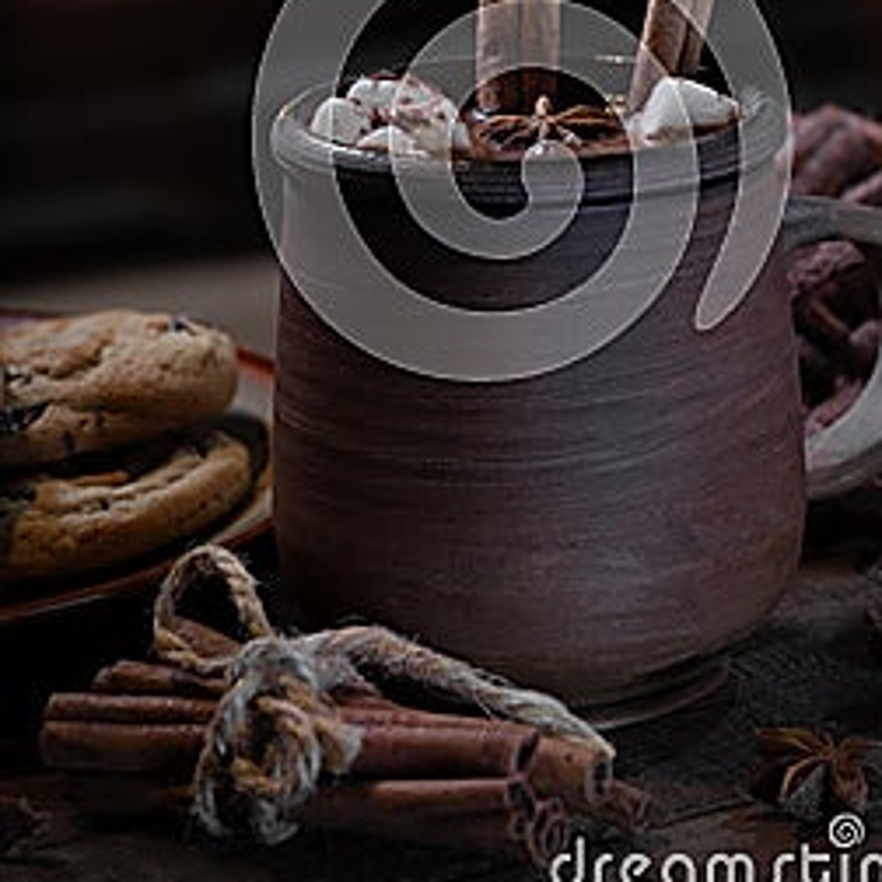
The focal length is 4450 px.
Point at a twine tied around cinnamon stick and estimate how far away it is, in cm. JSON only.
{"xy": [299, 698], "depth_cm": 73.5}
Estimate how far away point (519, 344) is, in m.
0.75
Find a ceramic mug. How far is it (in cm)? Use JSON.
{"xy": [582, 446], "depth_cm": 75.3}
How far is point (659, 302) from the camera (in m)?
0.76
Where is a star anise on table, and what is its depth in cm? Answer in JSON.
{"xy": [827, 771], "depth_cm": 74.4}
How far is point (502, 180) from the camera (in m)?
0.74
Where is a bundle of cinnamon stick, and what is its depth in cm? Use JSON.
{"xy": [386, 768], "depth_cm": 73.1}
